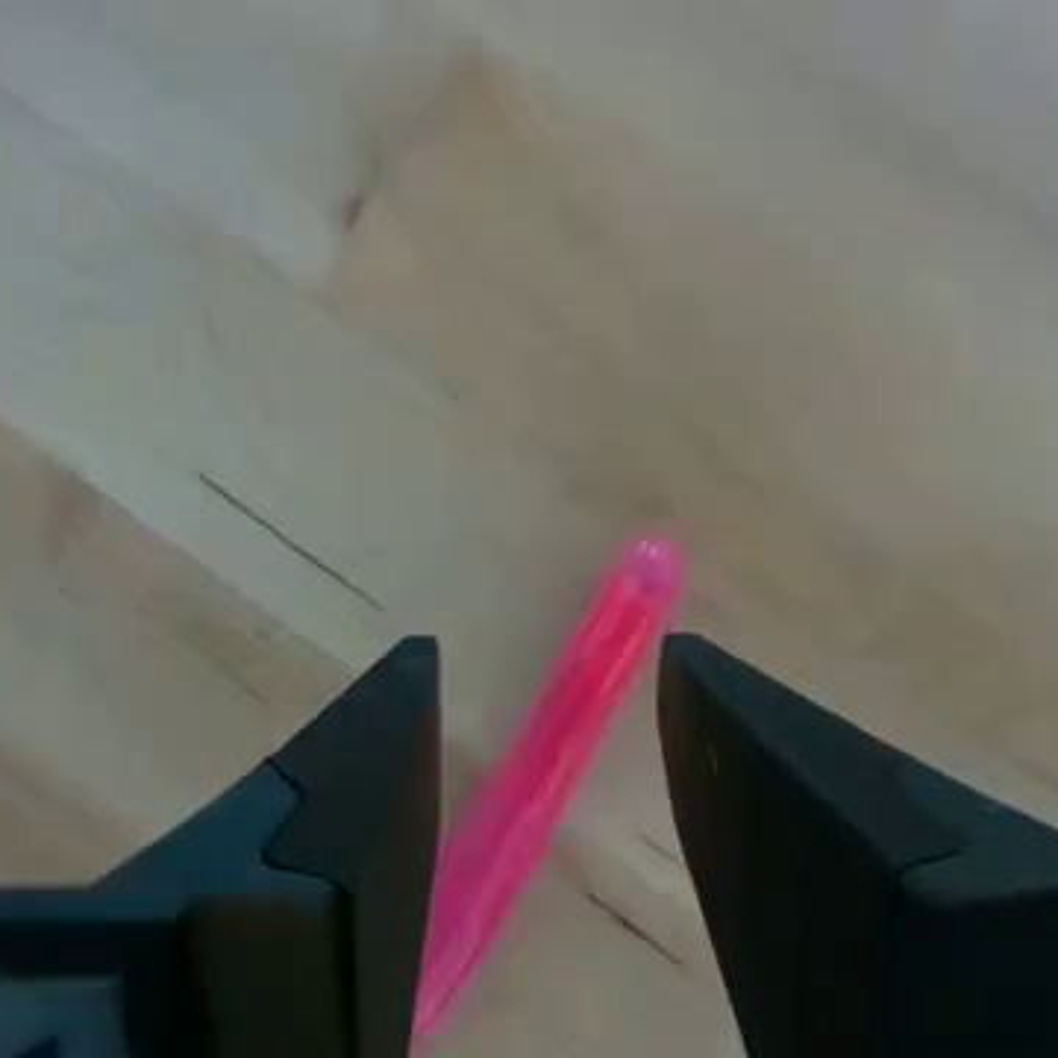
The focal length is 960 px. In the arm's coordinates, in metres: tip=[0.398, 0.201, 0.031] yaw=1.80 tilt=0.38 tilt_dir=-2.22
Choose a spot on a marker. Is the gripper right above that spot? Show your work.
Marker: at (556, 747)
Where the gripper would land: (604, 629)
Gap right in the image ≈ -0.006 m
Gap up in the image ≈ -0.018 m
Image right, in the arm's axes = (cos(yaw), sin(yaw)) = (cos(1.80), sin(1.80)) = (-0.227, 0.974)
Image up, in the arm's axes = (-sin(yaw), cos(yaw)) = (-0.974, -0.227)
Move = gap right * image right + gap up * image up = -0.006 * (-0.227, 0.974) + (-0.018) * (-0.974, -0.227) = (0.019, -0.002) m
Goal = tip + move = (0.398, 0.201) + (0.019, -0.002) = (0.417, 0.199) m
Distance to move = sqrt(0.019^2 + (-0.002)^2) = 0.019 m
Lined up (within 0.02 m)? 0.019 < 0.02, so yes
